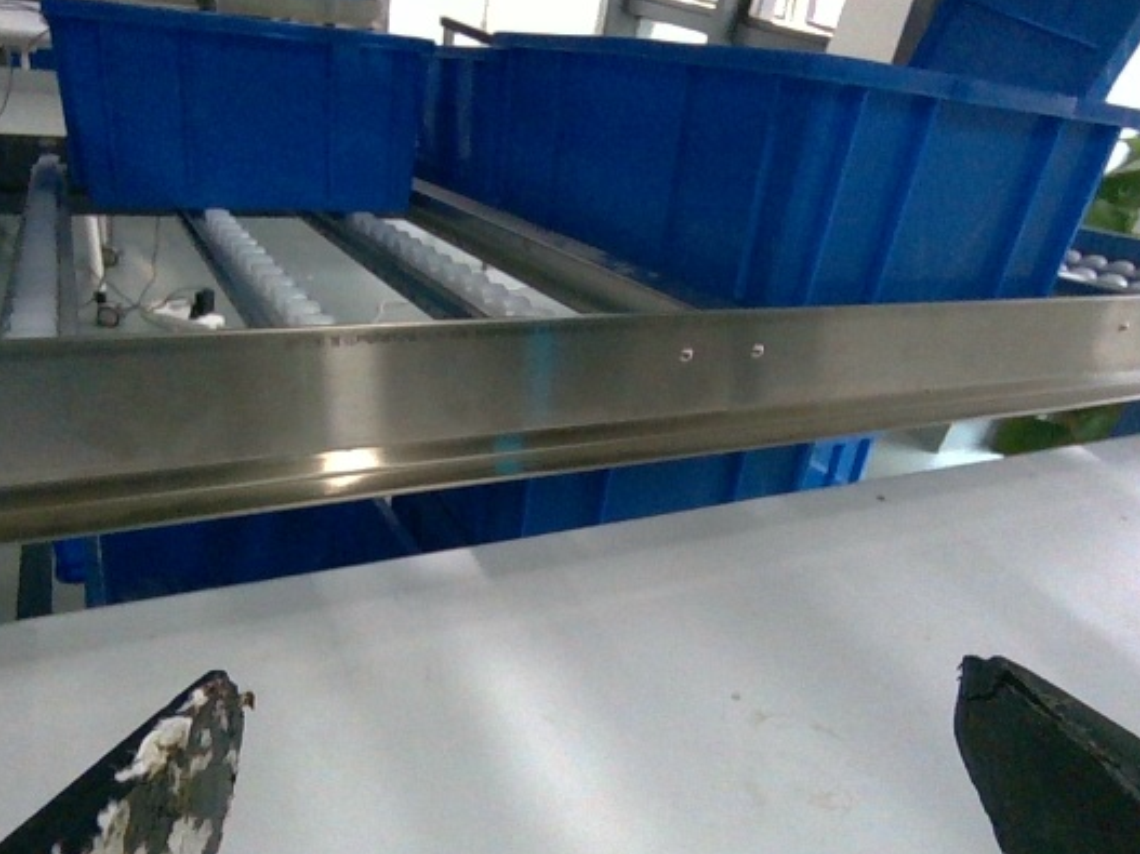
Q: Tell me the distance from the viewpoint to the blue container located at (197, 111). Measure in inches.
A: From the viewpoint of this photo, the blue container located at (197, 111) is 31.4 inches away.
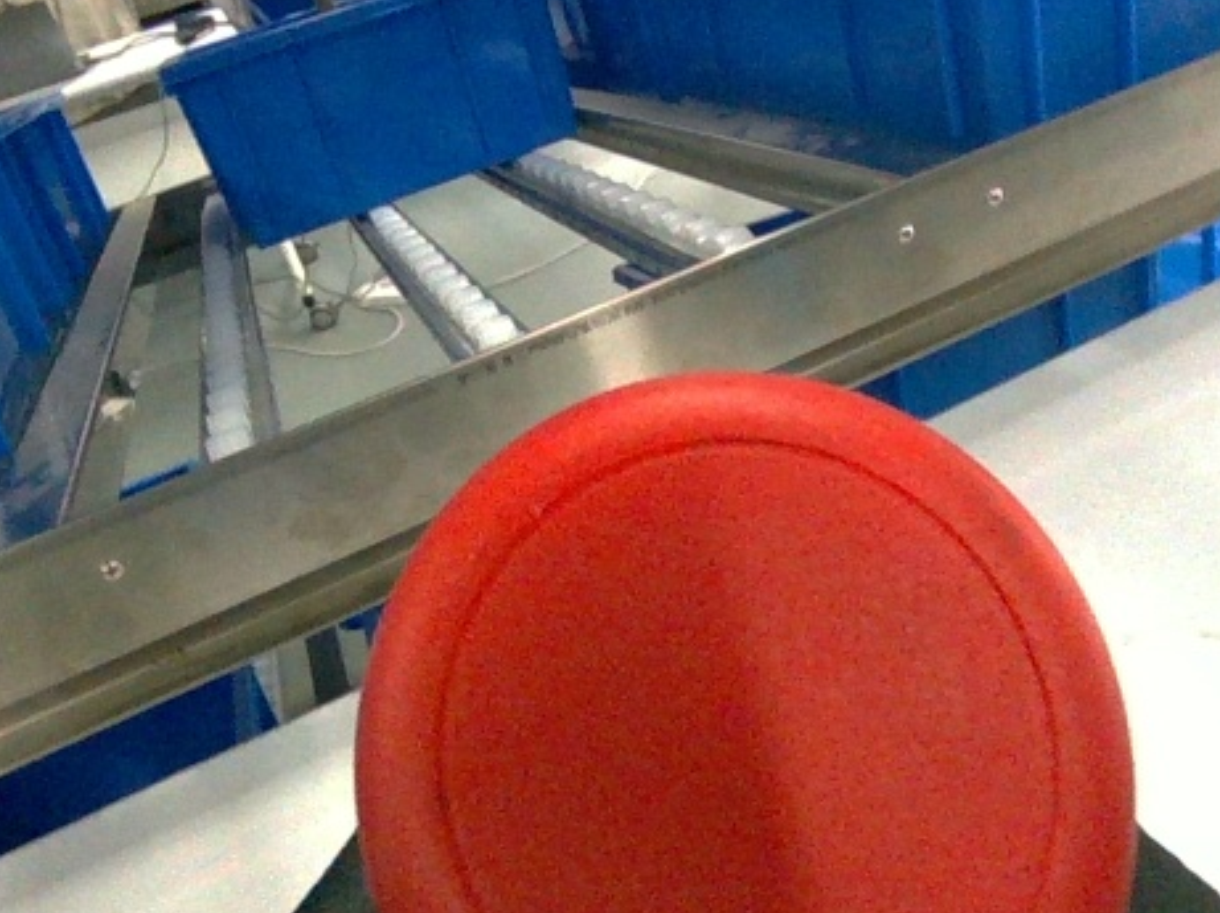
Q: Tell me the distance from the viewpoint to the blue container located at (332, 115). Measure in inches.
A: From the viewpoint of this photo, the blue container located at (332, 115) is 35.9 inches away.
